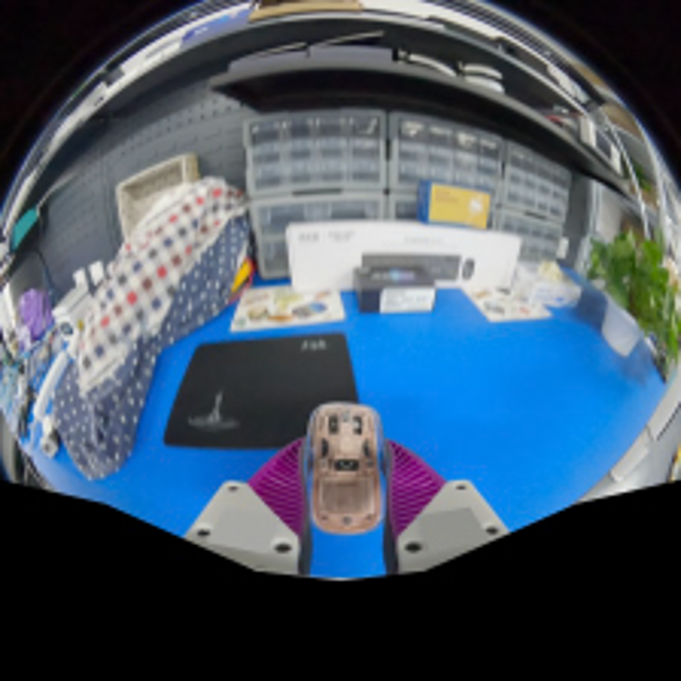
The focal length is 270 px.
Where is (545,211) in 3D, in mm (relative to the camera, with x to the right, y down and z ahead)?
(577, -362, 506)

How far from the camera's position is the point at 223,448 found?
0.275 metres

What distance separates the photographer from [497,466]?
0.790 feet

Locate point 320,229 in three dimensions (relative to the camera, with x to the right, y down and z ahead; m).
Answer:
(-0.039, -0.209, 0.475)

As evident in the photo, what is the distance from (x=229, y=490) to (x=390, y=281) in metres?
0.449

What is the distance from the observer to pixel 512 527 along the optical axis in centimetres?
17.5

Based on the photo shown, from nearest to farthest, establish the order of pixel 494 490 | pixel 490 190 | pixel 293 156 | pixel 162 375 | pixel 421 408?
pixel 494 490 → pixel 421 408 → pixel 162 375 → pixel 293 156 → pixel 490 190

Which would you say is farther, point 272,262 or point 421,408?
point 272,262

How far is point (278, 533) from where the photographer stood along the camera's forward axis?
6.7 centimetres

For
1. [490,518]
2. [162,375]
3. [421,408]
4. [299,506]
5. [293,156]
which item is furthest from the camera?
[293,156]

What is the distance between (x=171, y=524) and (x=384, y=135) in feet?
2.310

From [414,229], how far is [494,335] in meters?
0.256

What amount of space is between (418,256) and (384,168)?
0.201m

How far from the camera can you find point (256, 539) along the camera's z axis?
6.3cm

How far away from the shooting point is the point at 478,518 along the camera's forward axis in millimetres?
66

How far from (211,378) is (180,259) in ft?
0.760

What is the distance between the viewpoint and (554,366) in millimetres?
358

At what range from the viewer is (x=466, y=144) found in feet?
1.348

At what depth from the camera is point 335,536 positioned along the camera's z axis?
19.9 centimetres

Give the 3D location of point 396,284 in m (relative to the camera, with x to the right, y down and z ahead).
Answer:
(0.102, -0.101, 0.472)

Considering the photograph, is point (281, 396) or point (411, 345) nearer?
point (281, 396)

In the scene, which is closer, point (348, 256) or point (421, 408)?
point (421, 408)

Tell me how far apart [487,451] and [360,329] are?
282 millimetres
